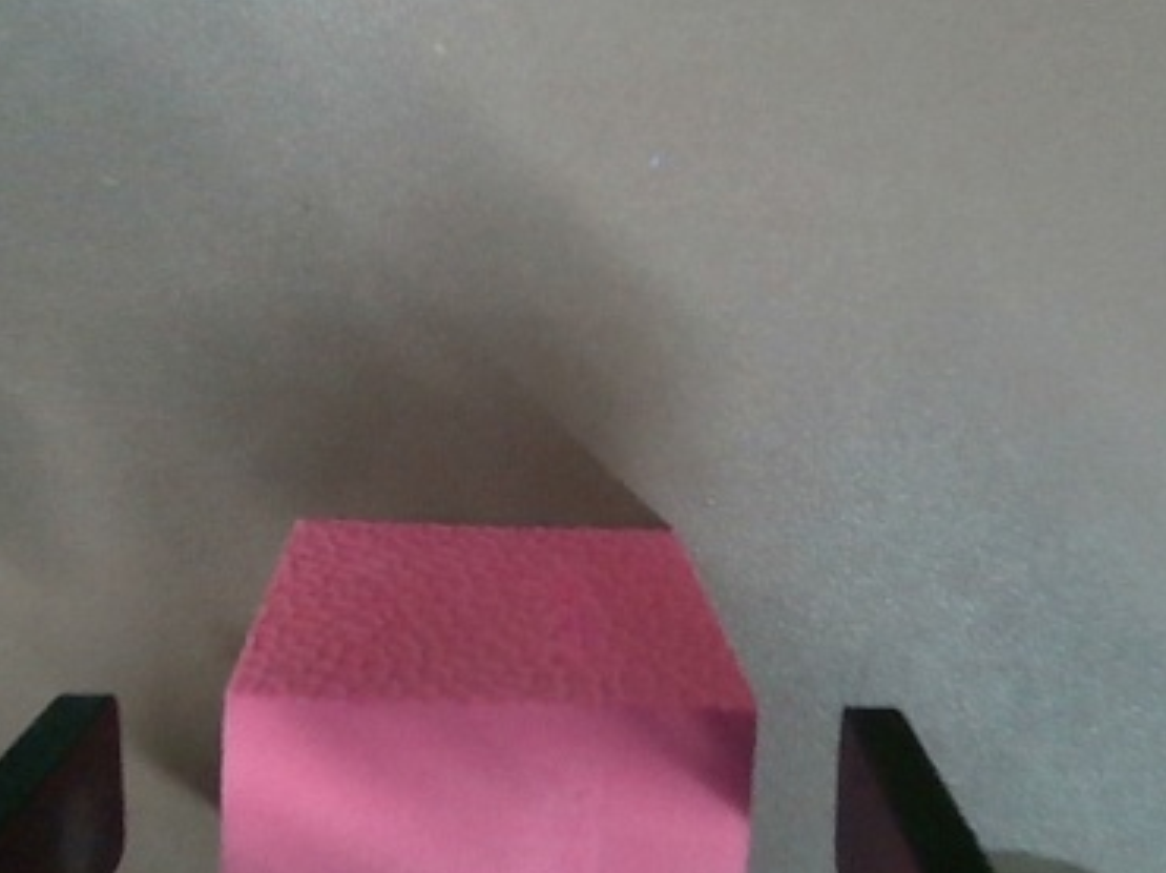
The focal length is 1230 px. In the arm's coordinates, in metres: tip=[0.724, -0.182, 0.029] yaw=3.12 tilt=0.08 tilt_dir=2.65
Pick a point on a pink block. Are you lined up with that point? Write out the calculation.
Pink block: pixel (490, 767)
Spot straight below the gripper: (481, 768)
Gap right in the picture ≈ 0.001 m
Gap up in the picture ≈ 0.014 m
Picture right, in the arm's axes = (cos(yaw), sin(yaw)) = (cos(3.12), sin(3.12)) = (-1.000, 0.022)
Picture up, in the arm's axes = (-sin(yaw), cos(yaw)) = (-0.022, -1.000)
Move = gap right * picture right + gap up * picture up = 0.001 * (-1.000, 0.022) + 0.014 * (-0.022, -1.000) = (-0.001, -0.014) m
Goal = tip + move = (0.724, -0.182) + (-0.001, -0.014) = (0.723, -0.196) m
Length of the move = sqrt((-0.001)^2 + (-0.014)^2) = 0.014 m
Lined up (within 0.02 m)? 0.014 < 0.02, so yes
